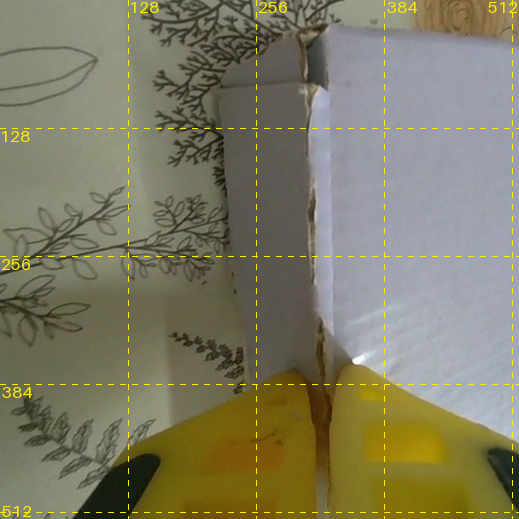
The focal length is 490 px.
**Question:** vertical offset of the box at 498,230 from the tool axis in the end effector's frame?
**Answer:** 1.8 cm up in the wrist view.

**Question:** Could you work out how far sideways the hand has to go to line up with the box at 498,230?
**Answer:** From here, 4.2 cm to the right.

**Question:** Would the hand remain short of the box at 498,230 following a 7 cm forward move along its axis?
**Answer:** no

